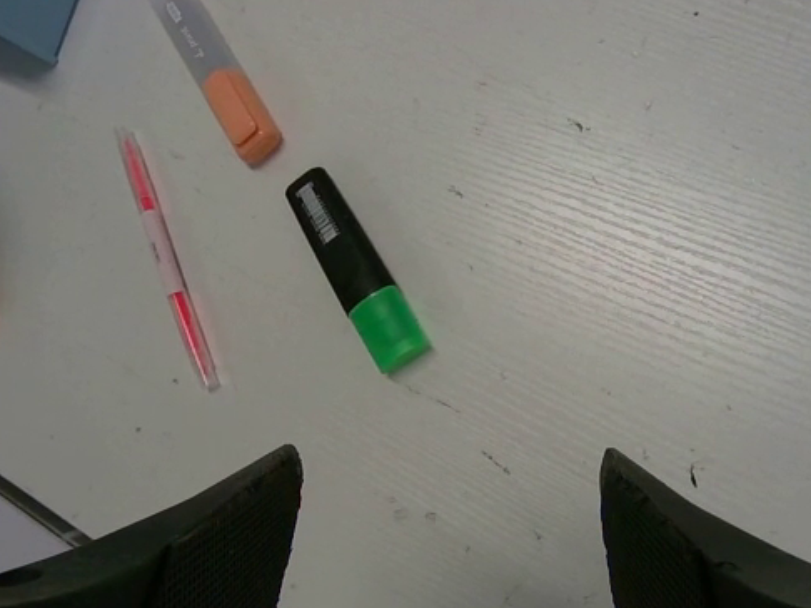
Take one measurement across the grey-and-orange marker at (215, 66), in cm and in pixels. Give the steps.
Actual size ≈ 2.5 cm
Edge pixels: (194, 79), (234, 55)
Size in the image = √((234 − 194)² + (79 − 55)²) = 47 px
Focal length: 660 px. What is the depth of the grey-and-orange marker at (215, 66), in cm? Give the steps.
Distance = focal length × actual size / size in the image = 660 × 2.5 / 47 = 35.1 cm
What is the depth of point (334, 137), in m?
0.320
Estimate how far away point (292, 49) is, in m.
0.328
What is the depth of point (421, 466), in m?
0.302
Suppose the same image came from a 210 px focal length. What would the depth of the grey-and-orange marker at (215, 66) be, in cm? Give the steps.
Distance = focal length × actual size / size in the image = 210 × 2.5 / 47 = 11.2 cm
